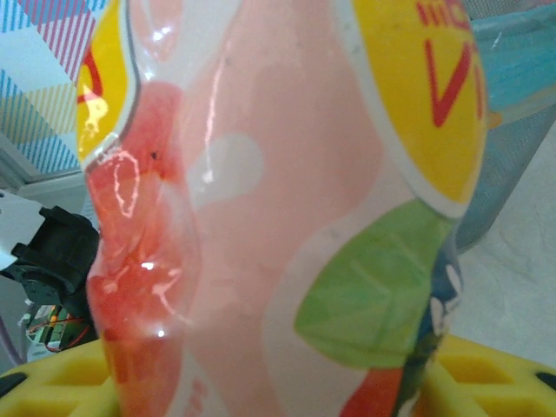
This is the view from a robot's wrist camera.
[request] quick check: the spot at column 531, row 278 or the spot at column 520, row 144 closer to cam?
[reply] spot at column 520, row 144
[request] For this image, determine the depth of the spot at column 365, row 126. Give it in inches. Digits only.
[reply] 2.1
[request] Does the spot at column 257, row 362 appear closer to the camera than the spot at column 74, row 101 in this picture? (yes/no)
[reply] yes
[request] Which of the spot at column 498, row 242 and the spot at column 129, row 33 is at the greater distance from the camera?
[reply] spot at column 498, row 242
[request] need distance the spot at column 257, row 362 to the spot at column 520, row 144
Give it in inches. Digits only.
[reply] 12.5
